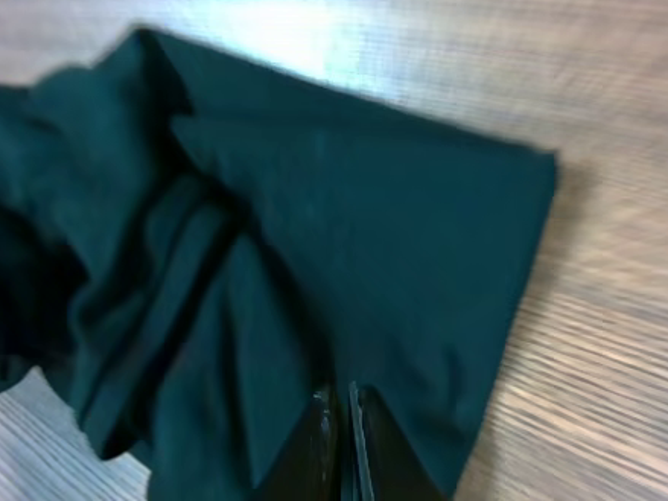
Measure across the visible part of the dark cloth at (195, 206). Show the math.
Physical size ≈ 19.0 cm
Edges: (119, 453), (241, 60)
Apparent size = sqrt((241 - 119)^2 + (453 - 60)^2) = 412 px
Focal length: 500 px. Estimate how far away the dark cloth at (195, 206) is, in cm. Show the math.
Depth = focal length * physical size / apparent size = 500 * 19.0 / 412 = 23.1 cm
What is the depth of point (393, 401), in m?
0.192
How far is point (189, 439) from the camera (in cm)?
21.0
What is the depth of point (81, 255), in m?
0.218
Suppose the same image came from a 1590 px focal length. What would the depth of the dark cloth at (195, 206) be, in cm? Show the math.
Depth = focal length * physical size / apparent size = 1590 * 19.0 / 412 = 73.3 cm
